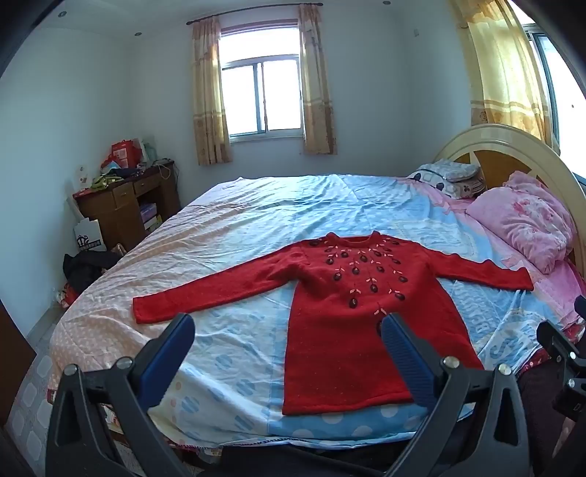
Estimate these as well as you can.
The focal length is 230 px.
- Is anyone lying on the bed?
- No, nobody is.
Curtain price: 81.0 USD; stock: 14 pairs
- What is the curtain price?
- 81.0 USD
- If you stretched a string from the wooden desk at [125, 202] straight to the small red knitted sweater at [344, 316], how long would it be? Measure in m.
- 1.95 metres
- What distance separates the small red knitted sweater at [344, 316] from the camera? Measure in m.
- 0.38 metres
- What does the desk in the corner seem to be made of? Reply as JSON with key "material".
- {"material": "wood"}
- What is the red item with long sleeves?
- A sweater
